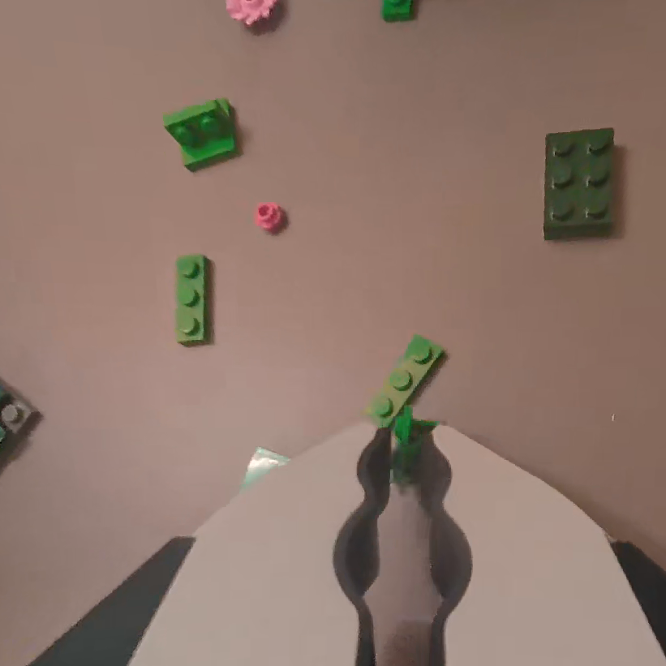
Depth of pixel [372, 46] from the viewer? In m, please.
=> Relative to the camera, pixel [372, 46] sits at a depth of 0.202 metres.
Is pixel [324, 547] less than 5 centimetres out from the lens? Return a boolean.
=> False
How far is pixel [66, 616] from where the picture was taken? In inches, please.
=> The estimated depth of pixel [66, 616] from the camera is 6.8 inches.
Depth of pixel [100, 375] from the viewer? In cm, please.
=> The distance from the camera to pixel [100, 375] is 19.4 centimetres.
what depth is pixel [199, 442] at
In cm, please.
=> The camera sees pixel [199, 442] at a depth of 17.7 centimetres.
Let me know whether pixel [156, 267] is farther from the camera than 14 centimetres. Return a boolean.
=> True
